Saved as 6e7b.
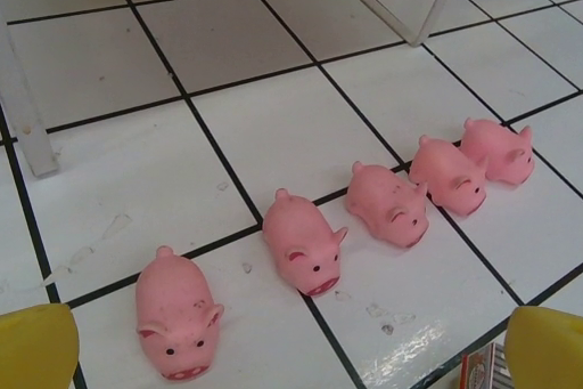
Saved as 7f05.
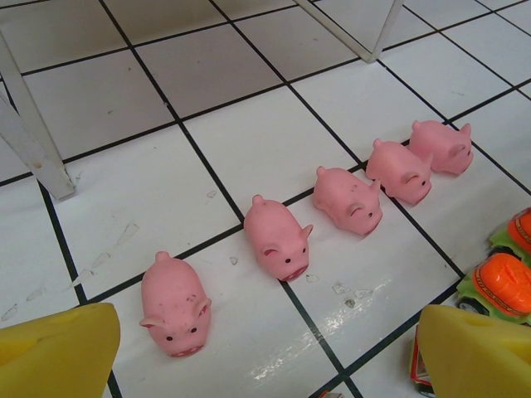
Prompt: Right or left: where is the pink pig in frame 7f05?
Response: Left.

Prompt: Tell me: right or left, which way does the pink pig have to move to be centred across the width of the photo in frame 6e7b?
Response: Right.

